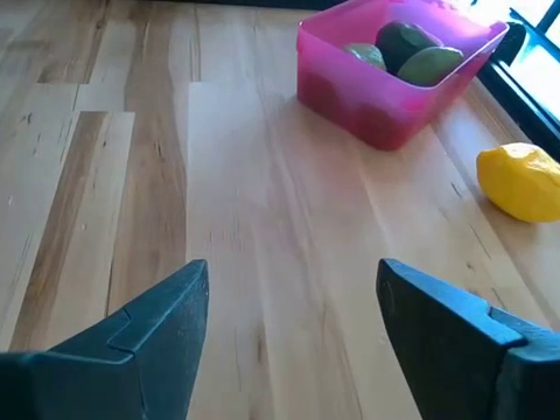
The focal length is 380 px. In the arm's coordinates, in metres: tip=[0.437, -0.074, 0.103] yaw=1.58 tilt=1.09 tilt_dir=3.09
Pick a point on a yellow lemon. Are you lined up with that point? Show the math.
Yellow lemon: pixel (529, 184)
Going straight down, the gripper lands at: (261, 391)
Error right in the picture ~ 0.181 m
Error up in the picture ~ 0.129 m
Picture right, in the arm's axes = (cos(yaw), sin(yaw)) = (cos(1.58), sin(1.58)) = (-0.009, 1.000)
Picture up, in the arm's axes = (-sin(yaw), cos(yaw)) = (-1.000, -0.009)
Move = error right * picture right + error up * picture up = 0.181 * (-0.009, 1.000) + 0.129 * (-1.000, -0.009) = (-0.131, 0.180) m
Target = tip + move = (0.437, -0.074) + (-0.131, 0.180) = (0.306, 0.106) m
Distance to move = sqrt((-0.131)**2 + 0.180**2) = 0.223 m
Lined up (within 0.02 m)? 0.223 >= 0.02, so no
